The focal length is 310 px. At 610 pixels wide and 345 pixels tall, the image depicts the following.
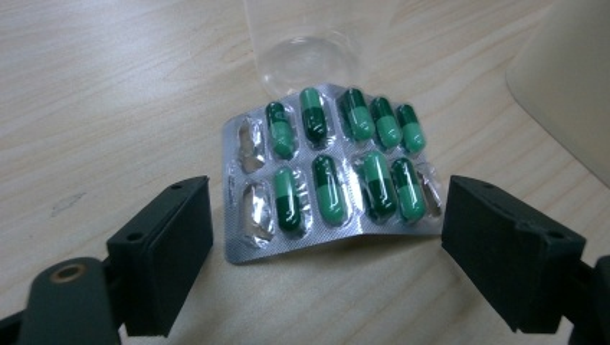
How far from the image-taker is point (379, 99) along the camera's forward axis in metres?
0.12

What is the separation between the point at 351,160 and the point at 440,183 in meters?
0.04

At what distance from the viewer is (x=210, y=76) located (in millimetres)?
138

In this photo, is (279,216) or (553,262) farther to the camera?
(279,216)

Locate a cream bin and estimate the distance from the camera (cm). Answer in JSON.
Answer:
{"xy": [568, 85], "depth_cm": 11.8}

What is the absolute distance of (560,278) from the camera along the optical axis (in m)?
0.06

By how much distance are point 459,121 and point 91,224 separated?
14.6 cm

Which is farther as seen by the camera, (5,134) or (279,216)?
(5,134)

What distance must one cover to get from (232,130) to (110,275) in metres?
0.07

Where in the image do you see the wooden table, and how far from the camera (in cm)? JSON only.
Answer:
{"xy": [108, 92], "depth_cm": 13.0}

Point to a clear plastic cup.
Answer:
(310, 51)

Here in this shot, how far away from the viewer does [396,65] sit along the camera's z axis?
0.15 m

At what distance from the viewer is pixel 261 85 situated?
13.7cm

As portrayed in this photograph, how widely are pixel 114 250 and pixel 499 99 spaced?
15.7cm

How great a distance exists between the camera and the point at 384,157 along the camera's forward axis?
0.10 m

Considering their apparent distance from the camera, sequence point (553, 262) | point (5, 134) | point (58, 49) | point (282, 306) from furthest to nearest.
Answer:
point (58, 49), point (5, 134), point (282, 306), point (553, 262)

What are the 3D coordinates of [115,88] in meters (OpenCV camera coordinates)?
(-0.080, -0.036, 0.132)

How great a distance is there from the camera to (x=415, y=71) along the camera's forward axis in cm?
14.7

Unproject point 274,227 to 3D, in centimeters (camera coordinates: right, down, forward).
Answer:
(-1.0, 1.7, 9.8)

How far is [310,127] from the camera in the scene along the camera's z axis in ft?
0.34
